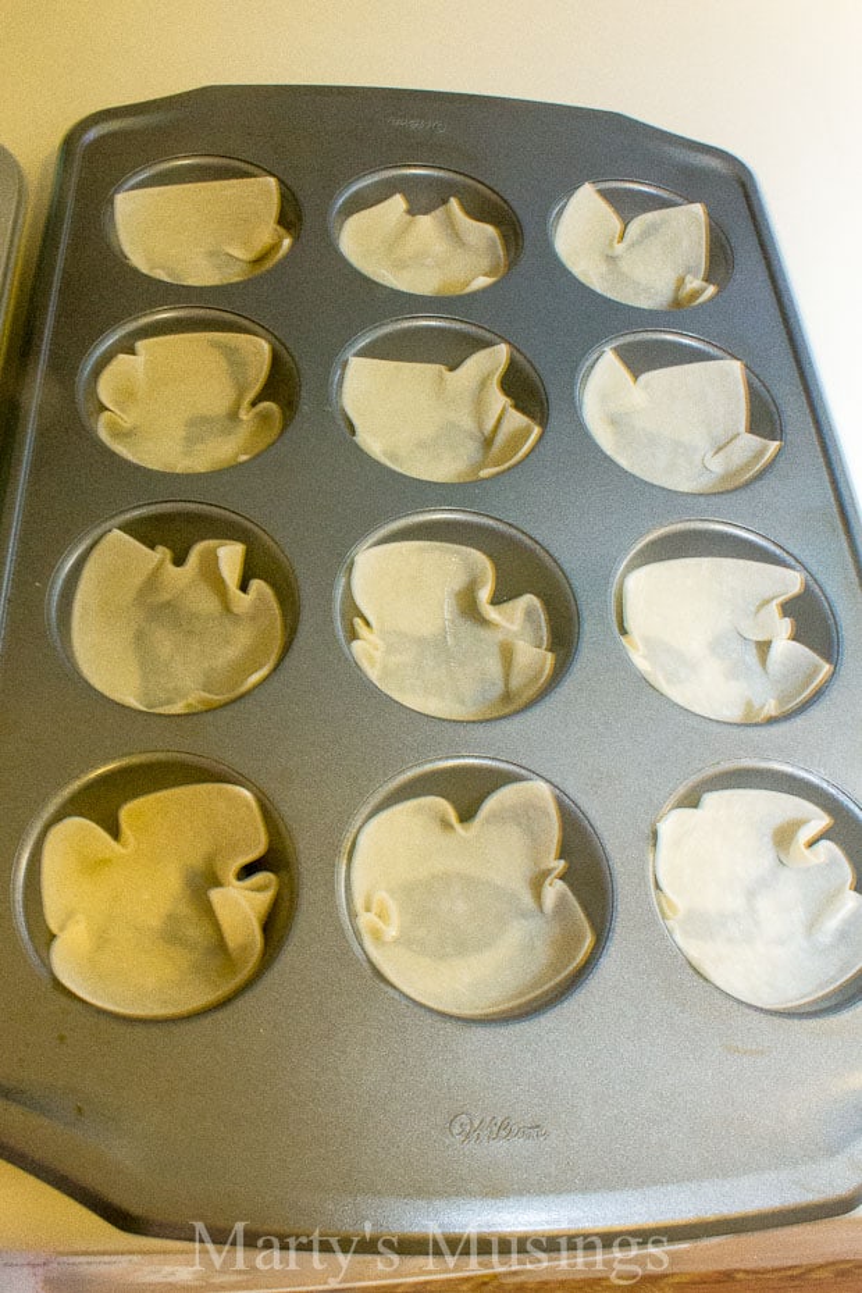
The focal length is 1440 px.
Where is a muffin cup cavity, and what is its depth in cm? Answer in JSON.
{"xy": [106, 809], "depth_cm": 38.4}
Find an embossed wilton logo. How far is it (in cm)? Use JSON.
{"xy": [494, 1129], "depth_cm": 33.7}
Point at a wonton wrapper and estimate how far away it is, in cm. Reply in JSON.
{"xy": [470, 901], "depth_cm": 39.1}
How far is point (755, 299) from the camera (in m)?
0.514
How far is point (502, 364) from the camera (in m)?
0.477
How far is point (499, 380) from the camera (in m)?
0.484
